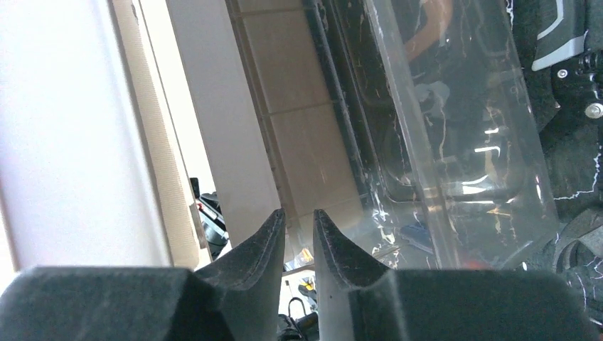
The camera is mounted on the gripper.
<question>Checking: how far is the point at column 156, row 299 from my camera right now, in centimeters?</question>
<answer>That's 3.2 cm.</answer>
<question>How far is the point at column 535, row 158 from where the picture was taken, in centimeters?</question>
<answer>About 18.9 cm.</answer>
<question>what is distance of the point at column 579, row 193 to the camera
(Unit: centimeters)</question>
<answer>It's roughly 17.2 cm from the lens.</answer>
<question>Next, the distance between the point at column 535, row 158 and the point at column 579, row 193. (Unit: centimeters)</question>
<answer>About 2.9 cm, straight-line.</answer>
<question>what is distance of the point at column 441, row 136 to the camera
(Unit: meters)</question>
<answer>That's 0.253 m.</answer>
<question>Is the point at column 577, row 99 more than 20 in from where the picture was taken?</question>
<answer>No.</answer>
